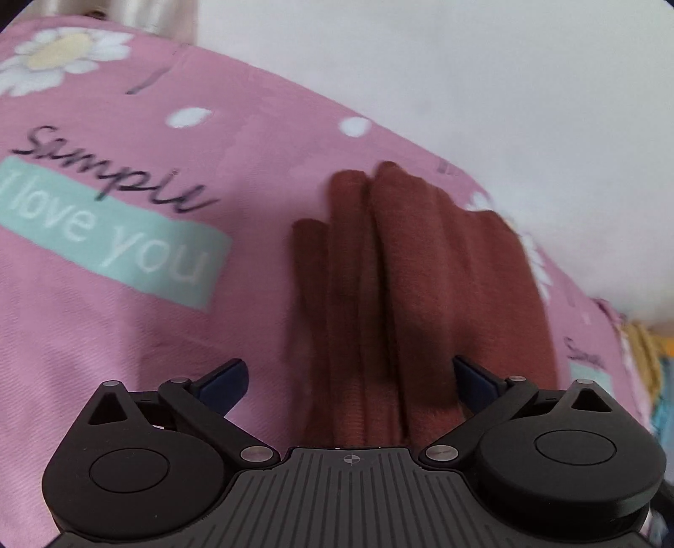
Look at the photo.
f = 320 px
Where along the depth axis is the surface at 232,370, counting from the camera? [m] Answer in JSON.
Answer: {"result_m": 0.121}
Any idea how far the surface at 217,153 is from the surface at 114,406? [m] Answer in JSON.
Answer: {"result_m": 0.184}
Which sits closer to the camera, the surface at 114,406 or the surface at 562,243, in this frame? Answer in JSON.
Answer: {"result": "surface at 114,406"}
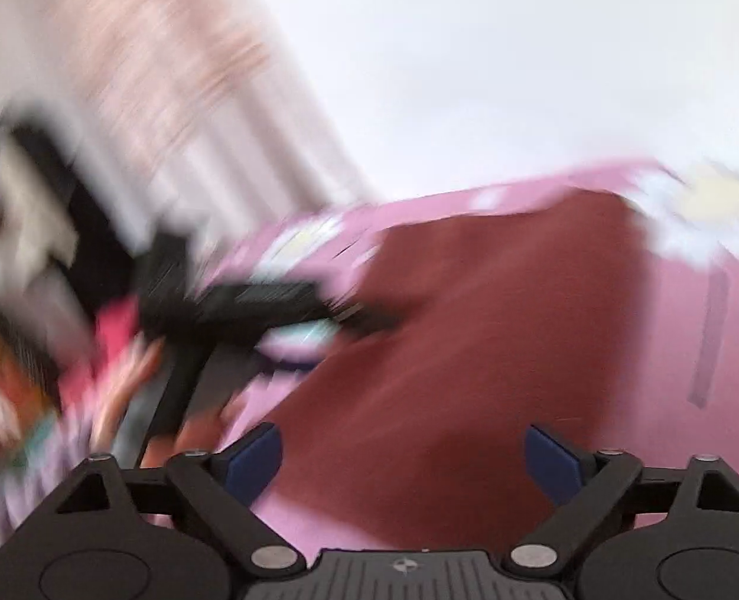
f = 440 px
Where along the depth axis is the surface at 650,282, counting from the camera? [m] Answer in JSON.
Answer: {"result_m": 0.264}
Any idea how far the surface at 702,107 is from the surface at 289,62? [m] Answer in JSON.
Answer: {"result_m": 0.515}
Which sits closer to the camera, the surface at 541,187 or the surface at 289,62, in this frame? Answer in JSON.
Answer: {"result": "surface at 541,187"}
